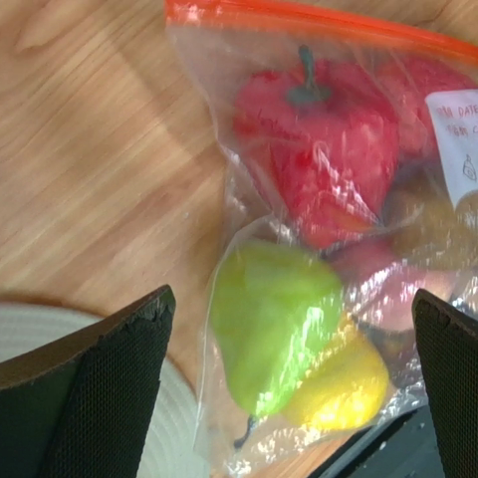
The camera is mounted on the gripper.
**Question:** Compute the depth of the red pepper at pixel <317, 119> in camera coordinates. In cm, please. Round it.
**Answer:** Depth: 18 centimetres.

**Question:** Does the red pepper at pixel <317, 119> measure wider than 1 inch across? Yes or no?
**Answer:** Yes.

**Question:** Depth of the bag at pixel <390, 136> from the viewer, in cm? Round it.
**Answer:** Looks like 19 centimetres.

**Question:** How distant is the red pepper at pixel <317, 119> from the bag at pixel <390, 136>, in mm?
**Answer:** It's about 35 millimetres.

